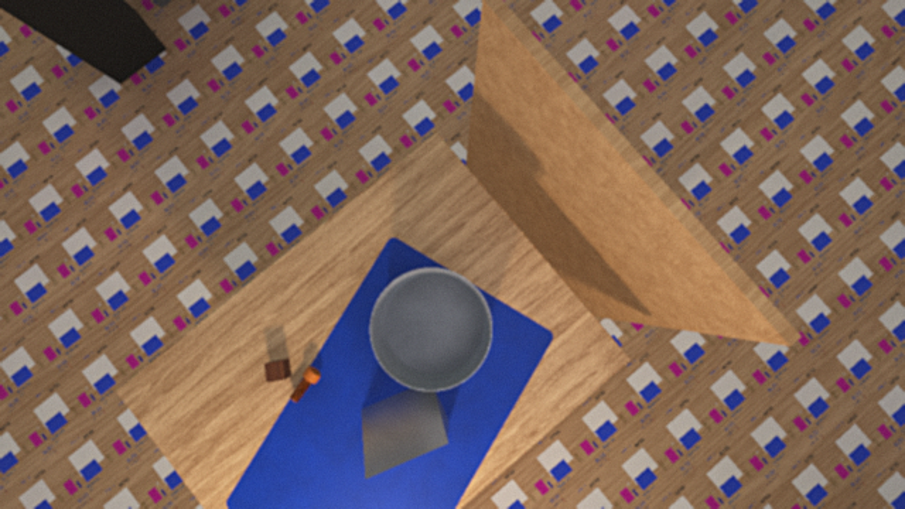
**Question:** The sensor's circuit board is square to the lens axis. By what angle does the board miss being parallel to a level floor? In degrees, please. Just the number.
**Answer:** 5

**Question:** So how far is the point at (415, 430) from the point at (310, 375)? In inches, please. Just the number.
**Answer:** 8.8

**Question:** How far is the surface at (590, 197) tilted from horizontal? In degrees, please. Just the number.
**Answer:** 90

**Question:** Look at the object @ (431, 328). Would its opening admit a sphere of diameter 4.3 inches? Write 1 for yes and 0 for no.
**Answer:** 1

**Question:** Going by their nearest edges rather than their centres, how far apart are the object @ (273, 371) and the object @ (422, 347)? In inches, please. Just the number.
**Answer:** 7.5

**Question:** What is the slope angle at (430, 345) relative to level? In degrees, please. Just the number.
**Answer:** 0

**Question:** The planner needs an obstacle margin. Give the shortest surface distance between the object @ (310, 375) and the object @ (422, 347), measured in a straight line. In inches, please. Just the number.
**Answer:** 5.4

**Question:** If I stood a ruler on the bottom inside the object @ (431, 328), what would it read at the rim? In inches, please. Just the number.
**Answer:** 5.6

